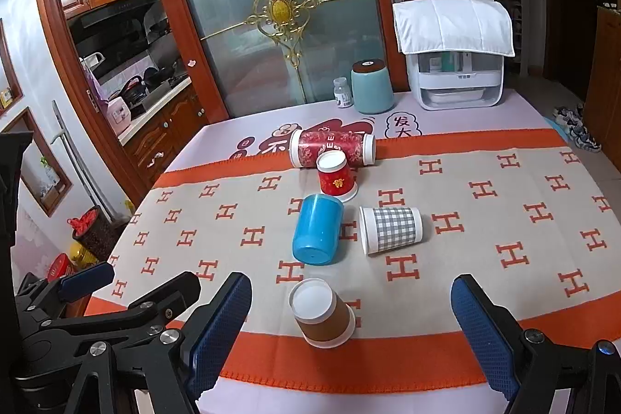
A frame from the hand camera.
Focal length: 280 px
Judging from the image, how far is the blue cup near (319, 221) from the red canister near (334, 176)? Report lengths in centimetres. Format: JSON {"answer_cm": 11.1}
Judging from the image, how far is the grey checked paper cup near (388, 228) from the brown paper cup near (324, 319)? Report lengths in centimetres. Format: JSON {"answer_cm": 17.2}
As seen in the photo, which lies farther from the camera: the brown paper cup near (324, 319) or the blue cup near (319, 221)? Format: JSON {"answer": "blue cup"}
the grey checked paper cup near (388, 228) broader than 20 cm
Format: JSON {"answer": false}
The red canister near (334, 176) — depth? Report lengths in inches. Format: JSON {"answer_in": 21.0}
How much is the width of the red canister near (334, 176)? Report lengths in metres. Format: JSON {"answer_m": 0.061}
